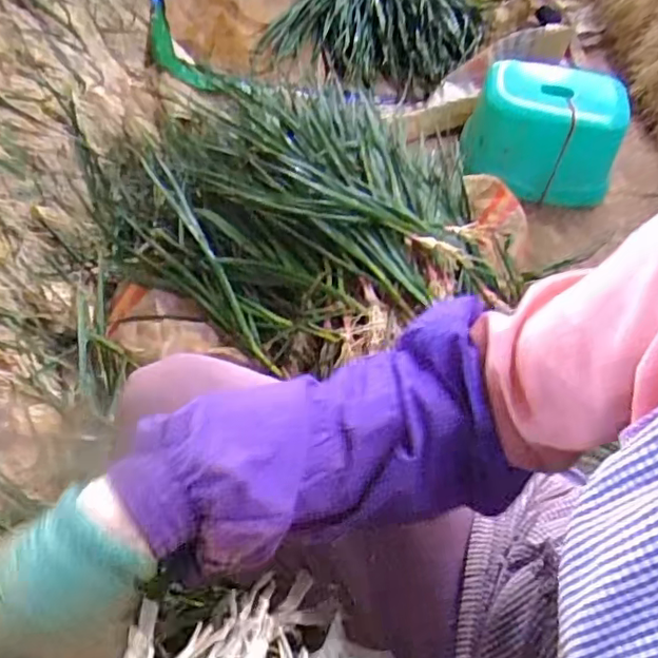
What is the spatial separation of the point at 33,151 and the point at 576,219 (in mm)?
923

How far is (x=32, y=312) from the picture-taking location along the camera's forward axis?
0.76m

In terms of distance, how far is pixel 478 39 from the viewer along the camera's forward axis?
142.5 cm

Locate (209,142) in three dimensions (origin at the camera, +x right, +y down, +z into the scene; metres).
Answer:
(-0.161, -0.250, 0.870)

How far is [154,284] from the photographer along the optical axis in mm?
810

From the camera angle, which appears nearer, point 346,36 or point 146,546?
point 146,546

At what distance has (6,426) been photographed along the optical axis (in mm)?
629

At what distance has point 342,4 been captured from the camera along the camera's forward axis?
160.1 cm

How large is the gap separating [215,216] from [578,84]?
29.81 inches

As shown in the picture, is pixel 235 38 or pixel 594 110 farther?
pixel 235 38

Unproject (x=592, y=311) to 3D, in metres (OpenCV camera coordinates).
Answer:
(0.125, -0.008, 0.308)

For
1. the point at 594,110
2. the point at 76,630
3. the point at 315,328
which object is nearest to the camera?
the point at 76,630

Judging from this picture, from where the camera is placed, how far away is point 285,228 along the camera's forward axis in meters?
0.77

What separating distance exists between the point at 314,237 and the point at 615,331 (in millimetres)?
498

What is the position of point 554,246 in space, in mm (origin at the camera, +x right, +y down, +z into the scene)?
(401, -147, 1151)

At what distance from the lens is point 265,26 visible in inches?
60.40

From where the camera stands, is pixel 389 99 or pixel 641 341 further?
pixel 389 99

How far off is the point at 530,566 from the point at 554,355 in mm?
195

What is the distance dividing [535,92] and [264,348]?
0.78 m

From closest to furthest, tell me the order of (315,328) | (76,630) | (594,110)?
(76,630) → (315,328) → (594,110)

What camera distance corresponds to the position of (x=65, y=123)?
3.005 ft

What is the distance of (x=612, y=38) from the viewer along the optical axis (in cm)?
154.2

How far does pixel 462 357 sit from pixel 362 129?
0.68 meters
